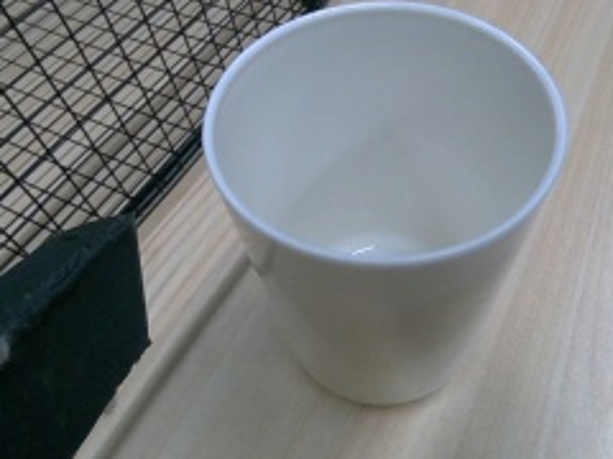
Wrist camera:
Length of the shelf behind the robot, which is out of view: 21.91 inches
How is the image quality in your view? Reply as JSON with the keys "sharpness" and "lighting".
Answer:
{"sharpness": "slightly soft", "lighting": "adequate indoor light"}
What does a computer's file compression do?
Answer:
It makes files take up less storage space by encoding their data more efficiently.
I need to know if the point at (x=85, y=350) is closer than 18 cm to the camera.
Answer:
yes
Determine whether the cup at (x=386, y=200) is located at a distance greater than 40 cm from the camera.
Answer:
no
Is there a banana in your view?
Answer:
No, there is no banana in view.
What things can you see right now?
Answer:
I can see a white cup, a black wire mesh, a dark block-like piece at the left edge, and a light wood-grain surface.
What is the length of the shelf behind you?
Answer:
21.91 inches
